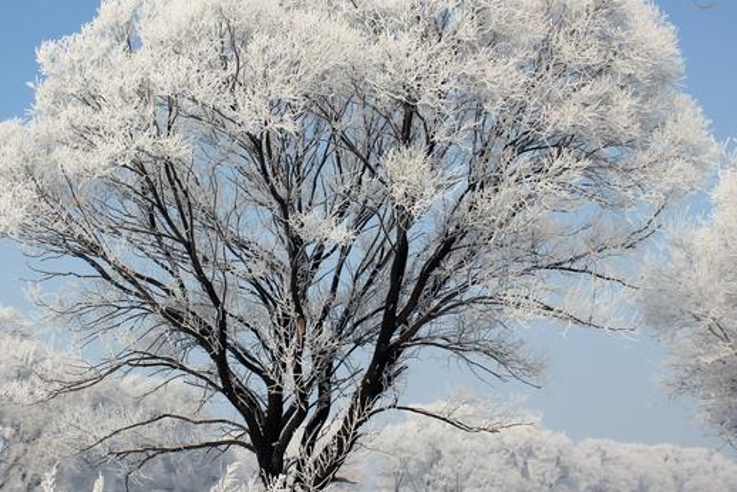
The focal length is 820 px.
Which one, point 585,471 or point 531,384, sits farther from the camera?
point 585,471

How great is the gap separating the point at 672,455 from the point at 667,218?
149ft

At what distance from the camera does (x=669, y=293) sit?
50.0ft

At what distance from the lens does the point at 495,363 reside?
1081cm

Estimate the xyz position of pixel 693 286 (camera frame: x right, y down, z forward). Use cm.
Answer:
(557, 68, 1431)

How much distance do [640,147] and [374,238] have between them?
3.56m

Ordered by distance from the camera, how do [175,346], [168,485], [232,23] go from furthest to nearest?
[168,485]
[175,346]
[232,23]

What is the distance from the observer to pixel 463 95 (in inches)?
382

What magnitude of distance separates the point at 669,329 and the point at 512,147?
8302 millimetres

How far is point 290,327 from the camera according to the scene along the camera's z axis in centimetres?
936

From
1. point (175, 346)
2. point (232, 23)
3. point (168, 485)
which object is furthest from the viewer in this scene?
point (168, 485)

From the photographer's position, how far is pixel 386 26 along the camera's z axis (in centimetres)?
953

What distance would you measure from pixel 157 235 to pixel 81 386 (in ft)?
6.79

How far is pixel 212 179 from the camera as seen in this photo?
34.3 feet

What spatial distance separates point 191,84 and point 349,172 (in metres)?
2.47

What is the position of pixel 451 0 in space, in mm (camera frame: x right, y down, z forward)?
(965, -2862, 9473)

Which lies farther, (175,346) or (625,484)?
(625,484)

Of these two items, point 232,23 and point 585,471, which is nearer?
point 232,23

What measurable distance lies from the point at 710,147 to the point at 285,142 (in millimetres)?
5267

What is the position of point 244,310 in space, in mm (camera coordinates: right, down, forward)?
(-1569, 808, 10238)

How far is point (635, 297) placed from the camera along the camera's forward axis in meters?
10.2

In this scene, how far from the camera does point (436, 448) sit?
39.6m

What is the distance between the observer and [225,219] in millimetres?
10175
